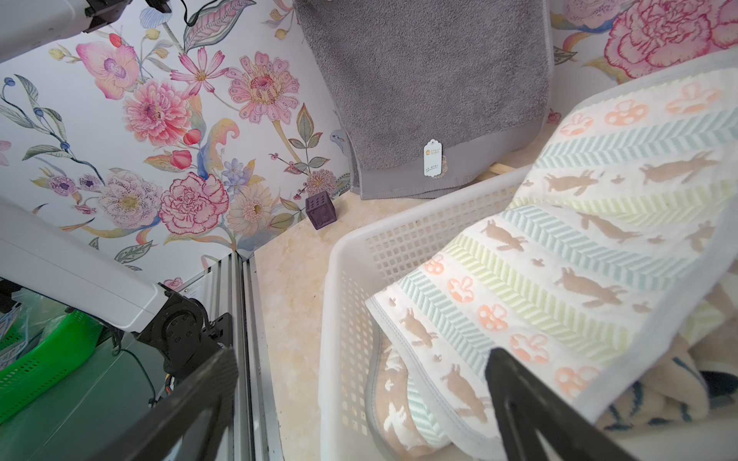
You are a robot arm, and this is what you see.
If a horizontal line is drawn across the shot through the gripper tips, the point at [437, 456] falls below it.
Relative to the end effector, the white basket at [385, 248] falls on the right.
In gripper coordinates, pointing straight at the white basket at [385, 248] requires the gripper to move down.
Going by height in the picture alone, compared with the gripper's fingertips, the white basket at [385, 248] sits higher.
